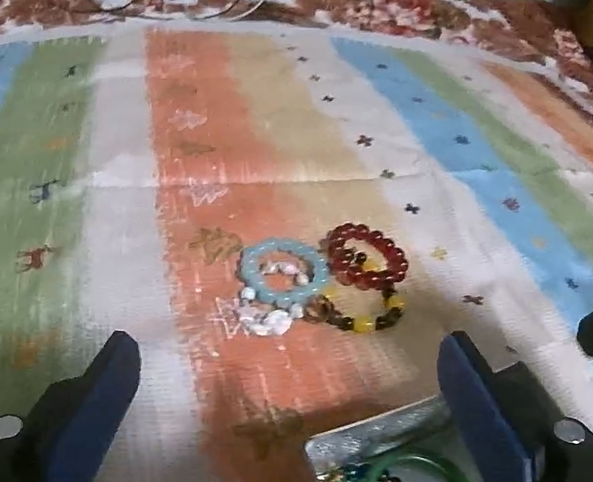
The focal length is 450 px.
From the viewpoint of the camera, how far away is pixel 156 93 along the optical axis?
0.505m

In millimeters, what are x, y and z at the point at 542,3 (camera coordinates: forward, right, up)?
(1054, 732, 689)

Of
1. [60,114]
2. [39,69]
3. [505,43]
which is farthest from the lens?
[505,43]

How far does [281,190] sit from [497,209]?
0.236 meters

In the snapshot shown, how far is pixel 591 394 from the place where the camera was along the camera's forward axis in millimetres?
289

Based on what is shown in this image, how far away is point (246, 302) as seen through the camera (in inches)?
12.20

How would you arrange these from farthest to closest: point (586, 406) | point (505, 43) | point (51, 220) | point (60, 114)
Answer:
point (505, 43) > point (60, 114) > point (51, 220) > point (586, 406)

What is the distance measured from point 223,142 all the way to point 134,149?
0.093 metres

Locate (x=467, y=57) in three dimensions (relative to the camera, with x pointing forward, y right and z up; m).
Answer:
(0.851, 0.364, 0.383)

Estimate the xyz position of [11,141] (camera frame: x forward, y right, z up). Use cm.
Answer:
(39.2, -29.5, 10.0)

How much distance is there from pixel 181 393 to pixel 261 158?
0.262m

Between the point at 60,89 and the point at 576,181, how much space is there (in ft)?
2.302

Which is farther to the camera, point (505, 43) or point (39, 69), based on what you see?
point (505, 43)

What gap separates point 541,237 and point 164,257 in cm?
37.8

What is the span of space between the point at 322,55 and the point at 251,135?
0.293 m

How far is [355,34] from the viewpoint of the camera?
79.4 centimetres

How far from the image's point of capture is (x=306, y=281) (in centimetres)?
33.3

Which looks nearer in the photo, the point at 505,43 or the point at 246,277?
the point at 246,277

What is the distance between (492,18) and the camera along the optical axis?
1004 mm

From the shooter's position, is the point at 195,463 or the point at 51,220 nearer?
the point at 195,463

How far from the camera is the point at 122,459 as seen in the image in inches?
8.31

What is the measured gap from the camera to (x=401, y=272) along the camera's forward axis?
1.178ft

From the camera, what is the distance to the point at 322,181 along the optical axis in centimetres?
43.4
